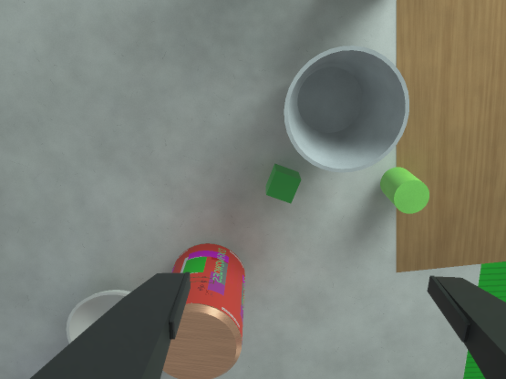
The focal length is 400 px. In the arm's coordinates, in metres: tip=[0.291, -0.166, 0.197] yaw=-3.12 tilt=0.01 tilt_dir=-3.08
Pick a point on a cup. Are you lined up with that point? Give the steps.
Cup: pixel (346, 108)
Spot straight below the gripper: (273, 123)
Error right in the picture ~ 0.065 m
Error up in the picture ~ 0.016 m
Picture right, in the arm's axes = (cos(yaw), sin(yaw)) = (cos(-3.12), sin(-3.12)) = (-1.000, -0.022)
Picture up, in the arm's axes = (-sin(yaw), cos(yaw)) = (0.022, -1.000)
Move = error right * picture right + error up * picture up = 0.065 * (-1.000, -0.022) + 0.016 * (0.022, -1.000) = (-0.065, -0.017) m
Goal = tip + move = (0.291, -0.166) + (-0.065, -0.017) = (0.226, -0.183) m
Length of the move = sqrt((-0.065)**2 + (-0.017)**2) = 0.067 m
Lined up (within 0.02 m)? 0.067 >= 0.02, so no
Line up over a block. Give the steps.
Block: pixel (283, 183)
Spot straight below the gripper: (273, 123)
Error right in the picture ~ 0.009 m
Error up in the picture ~ -0.050 m
Picture right, in the arm's axes = (cos(yaw), sin(yaw)) = (cos(-3.12), sin(-3.12)) = (-1.000, -0.022)
Picture up, in the arm's axes = (-sin(yaw), cos(yaw)) = (0.022, -1.000)
Move = error right * picture right + error up * picture up = 0.009 * (-1.000, -0.022) + (-0.050) * (0.022, -1.000) = (-0.010, 0.050) m
Goal = tip + move = (0.291, -0.166) + (-0.010, 0.050) = (0.281, -0.116) m
Length of the move = sqrt((-0.010)**2 + 0.050**2) = 0.051 m
Lined up to begin with (within 0.02 m)? 0.051 >= 0.02, so no
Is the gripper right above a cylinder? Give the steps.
Cylinder: pixel (404, 189)
Spot straight below the gripper: (273, 123)
Error right in the picture ~ 0.114 m
Error up in the picture ~ -0.048 m
Picture right, in the arm's axes = (cos(yaw), sin(yaw)) = (cos(-3.12), sin(-3.12)) = (-1.000, -0.022)
Picture up, in the arm's axes = (-sin(yaw), cos(yaw)) = (0.022, -1.000)
Move = error right * picture right + error up * picture up = 0.114 * (-1.000, -0.022) + (-0.048) * (0.022, -1.000) = (-0.115, 0.045) m
Goal = tip + move = (0.291, -0.166) + (-0.115, 0.045) = (0.176, -0.121) m
Length of the move = sqrt((-0.115)**2 + 0.045**2) = 0.123 m
Lined up (within 0.02 m)? 0.123 >= 0.02, so no
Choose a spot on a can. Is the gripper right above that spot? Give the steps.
Can: pixel (208, 314)
Spot straight below the gripper: (273, 123)
Error right in the picture ~ -0.050 m
Error up in the picture ~ -0.128 m
Picture right, in the arm's axes = (cos(yaw), sin(yaw)) = (cos(-3.12), sin(-3.12)) = (-1.000, -0.022)
Picture up, in the arm's axes = (-sin(yaw), cos(yaw)) = (0.022, -1.000)
Move = error right * picture right + error up * picture up = -0.050 * (-1.000, -0.022) + (-0.128) * (0.022, -1.000) = (0.047, 0.129) m
Goal = tip + move = (0.291, -0.166) + (0.047, 0.129) = (0.338, -0.037) m
Length of the move = sqrt(0.047**2 + 0.129**2) = 0.137 m
Lined up (within 0.02 m)? 0.137 >= 0.02, so no
